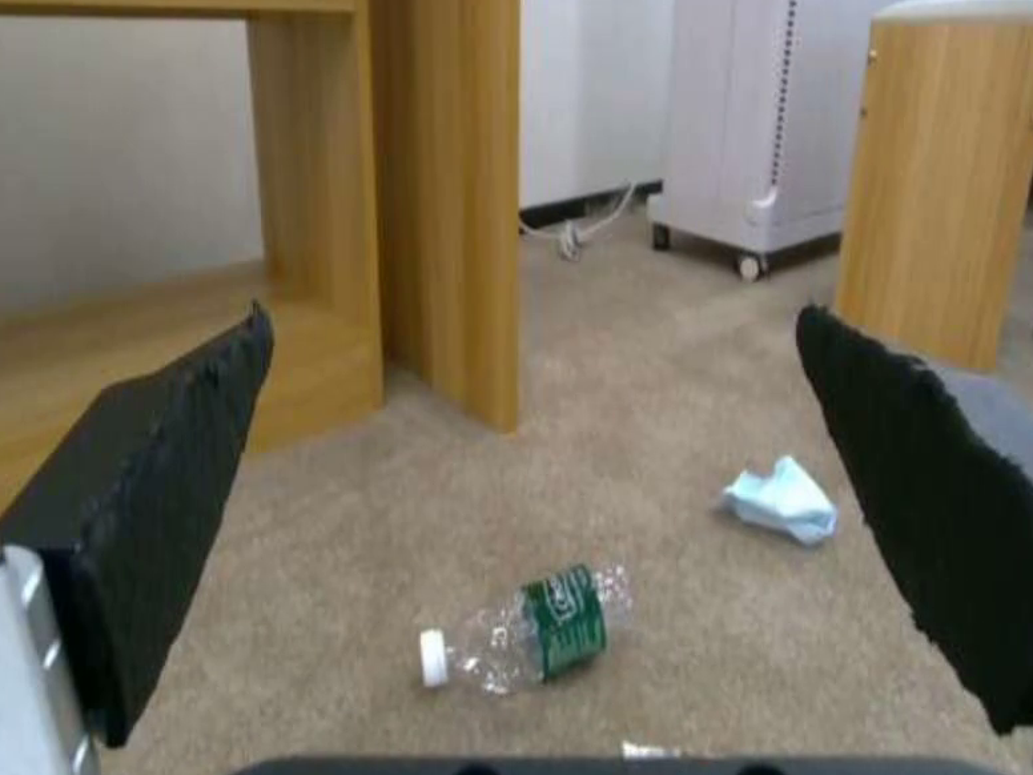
Identify the one closer to the camera: the pale blue tissue or the green-labelled bottle.
Answer:
green-labelled bottle
What is the direct line distance between the pale blue tissue and the green-labelled bottle? I need it in inches. Digits only.
Answer:
9.9
Next: overall length of the green-labelled bottle. I need it in inches. Digits only.
Answer:
6.0
